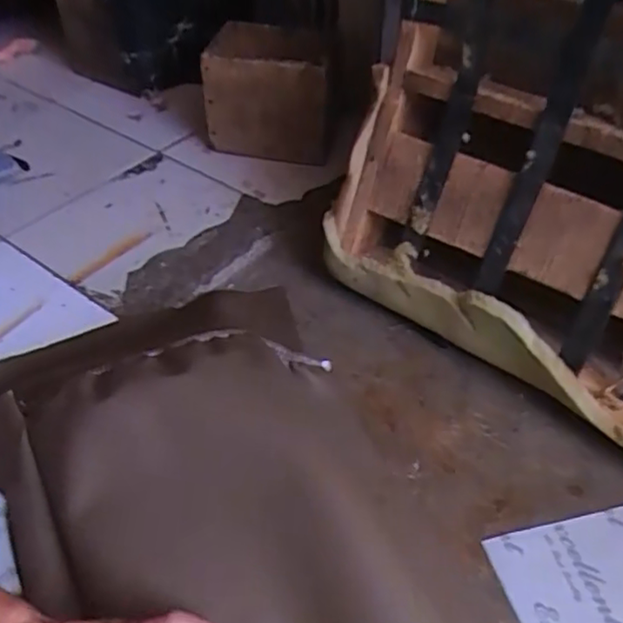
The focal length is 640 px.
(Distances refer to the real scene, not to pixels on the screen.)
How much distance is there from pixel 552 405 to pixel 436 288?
0.178m

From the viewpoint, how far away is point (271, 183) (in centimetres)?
99.1

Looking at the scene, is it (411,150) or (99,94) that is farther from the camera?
(99,94)

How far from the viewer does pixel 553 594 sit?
56.3 centimetres

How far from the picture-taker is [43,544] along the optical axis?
0.546 m

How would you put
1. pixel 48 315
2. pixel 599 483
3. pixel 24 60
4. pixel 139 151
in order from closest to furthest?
pixel 599 483 → pixel 48 315 → pixel 139 151 → pixel 24 60

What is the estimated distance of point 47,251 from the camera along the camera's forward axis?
0.867 meters

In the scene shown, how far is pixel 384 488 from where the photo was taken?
586 millimetres

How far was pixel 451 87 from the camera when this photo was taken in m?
0.713

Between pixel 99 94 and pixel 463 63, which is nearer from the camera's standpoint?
pixel 463 63

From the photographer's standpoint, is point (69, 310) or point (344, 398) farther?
point (69, 310)

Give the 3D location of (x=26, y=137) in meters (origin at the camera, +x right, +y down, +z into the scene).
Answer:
(-0.474, -0.289, 1.060)

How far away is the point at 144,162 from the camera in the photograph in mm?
1012

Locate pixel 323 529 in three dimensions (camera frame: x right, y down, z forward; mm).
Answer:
(9, 172, 502)

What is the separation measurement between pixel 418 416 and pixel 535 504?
0.145 m

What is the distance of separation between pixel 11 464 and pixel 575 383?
1.841ft

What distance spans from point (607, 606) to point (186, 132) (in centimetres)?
86.7

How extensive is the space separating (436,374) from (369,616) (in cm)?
33.3

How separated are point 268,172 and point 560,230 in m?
0.496

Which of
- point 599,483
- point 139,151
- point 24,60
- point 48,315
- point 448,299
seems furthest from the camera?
point 24,60

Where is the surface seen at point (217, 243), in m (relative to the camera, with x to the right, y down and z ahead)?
(-0.129, -0.094, 0.874)

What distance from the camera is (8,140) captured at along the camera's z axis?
1045 millimetres

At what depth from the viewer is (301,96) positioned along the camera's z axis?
922 millimetres
